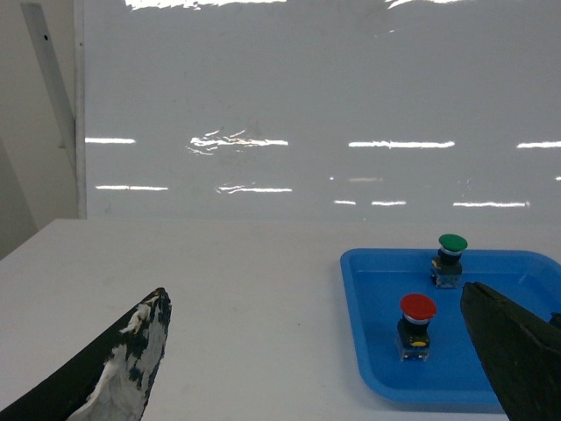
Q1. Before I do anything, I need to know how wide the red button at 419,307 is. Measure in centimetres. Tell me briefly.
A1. The red button at 419,307: about 3.7 centimetres.

